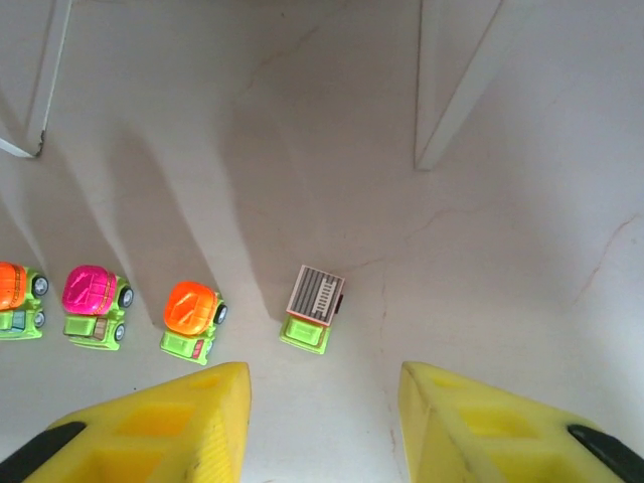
> Horizontally in the image, is the ribbed-roof car seen at <314, 304> on the left or the right of the orange-domed car seen at <14, 299>?
Right
> To widen the gripper's gap from the magenta-domed car seen at <95, 302>, is a move to the left or to the right needed?
Right
> Looking at this image, if the gripper moves 20 cm forward, will the fingertips travel beyond the magenta-domed car seen at <95, 302>? True or false?
True
